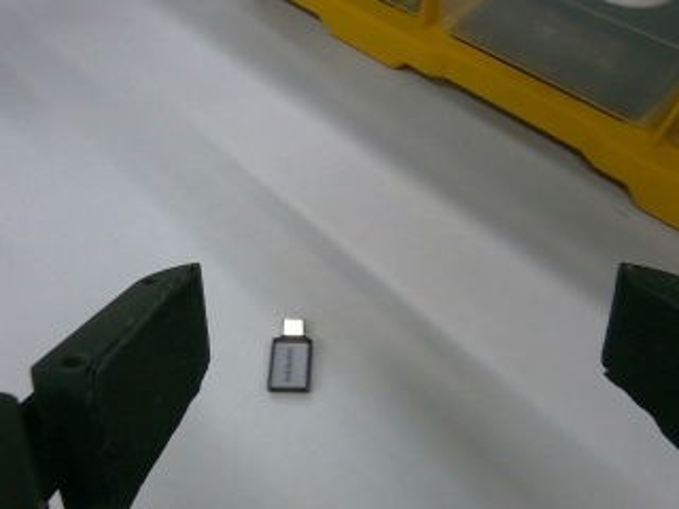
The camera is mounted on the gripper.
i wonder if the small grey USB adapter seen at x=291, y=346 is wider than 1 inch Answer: No.
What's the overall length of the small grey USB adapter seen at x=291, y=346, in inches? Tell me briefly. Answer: I'd guess 1.0 inches.
